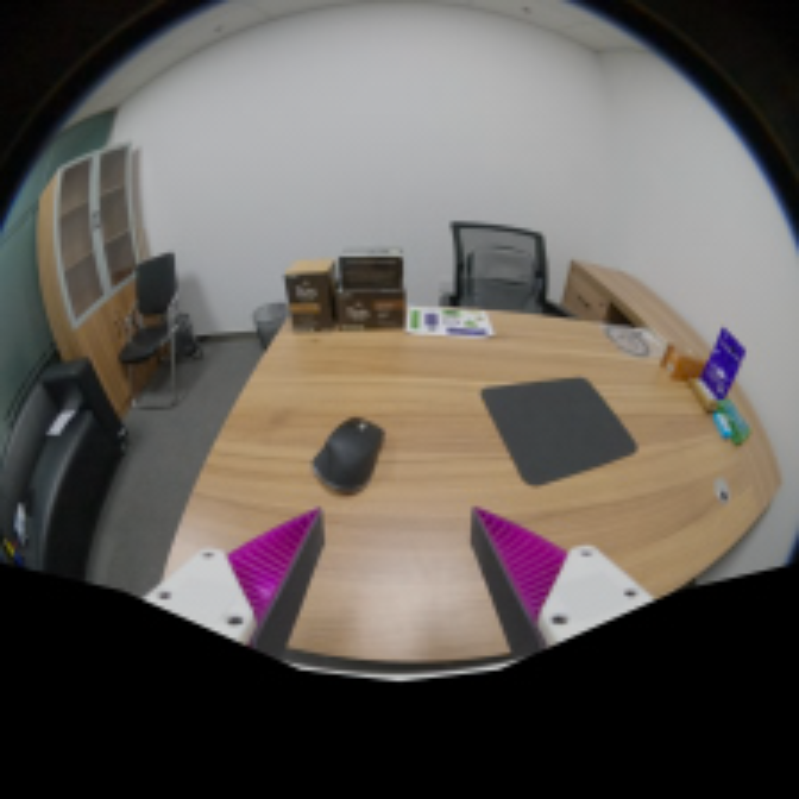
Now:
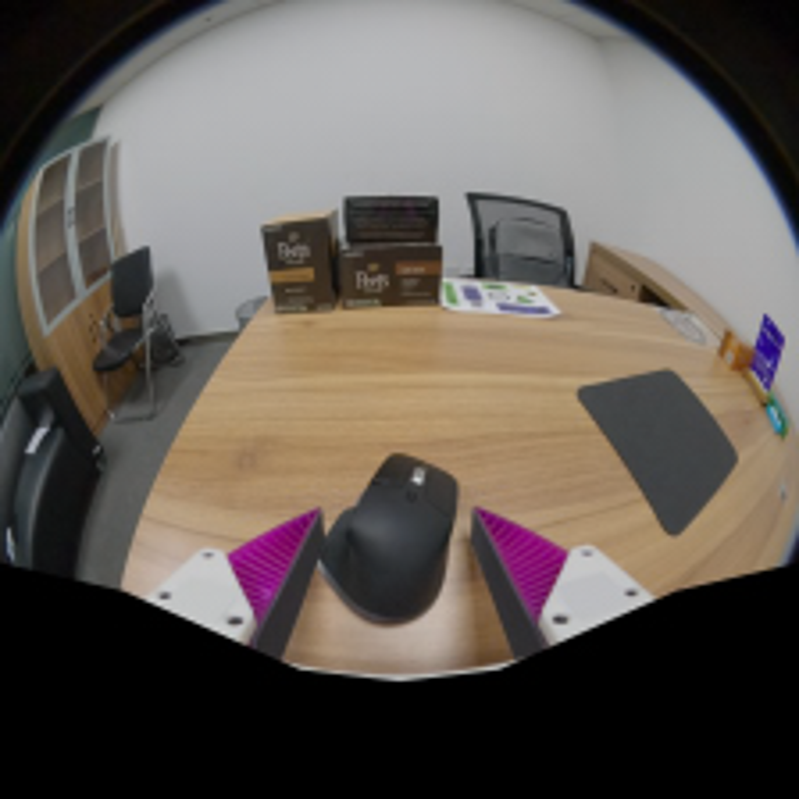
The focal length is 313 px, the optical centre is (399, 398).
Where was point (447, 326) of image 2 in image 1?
[406, 345]
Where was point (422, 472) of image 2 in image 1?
[364, 424]
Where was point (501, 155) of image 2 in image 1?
[492, 178]
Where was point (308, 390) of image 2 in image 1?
[313, 384]
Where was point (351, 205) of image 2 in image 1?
[343, 261]
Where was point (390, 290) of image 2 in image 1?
[370, 319]
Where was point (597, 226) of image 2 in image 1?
[583, 243]
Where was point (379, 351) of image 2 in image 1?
[358, 361]
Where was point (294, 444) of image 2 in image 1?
[304, 412]
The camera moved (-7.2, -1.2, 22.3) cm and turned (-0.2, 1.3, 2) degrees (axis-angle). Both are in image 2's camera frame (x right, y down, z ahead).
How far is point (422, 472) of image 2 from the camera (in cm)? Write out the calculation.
Match in image 1: (364, 424)
Lens distortion: small
With the camera's turn undone = (364, 424) rotated by (0.2, -1.3, -2) degrees = (358, 424)
Shift in x = 358 - 422 = -64 px
Pixels from centre = 358 - 399 = -41 px
Depth = (focal length × move right - pixels from centre × move ahead) / shift = (313 × (-7.2) - (-41) × 22.3) / (-64) = (-2253.6 - (-914.3)) / (-64) = -1339.3 / (-64) = 20.9 cm
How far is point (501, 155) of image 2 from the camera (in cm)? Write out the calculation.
Match in image 1: (492, 178)
Lens distortion: too large to triangulate
Estimated depth ≈ 115.2 cm
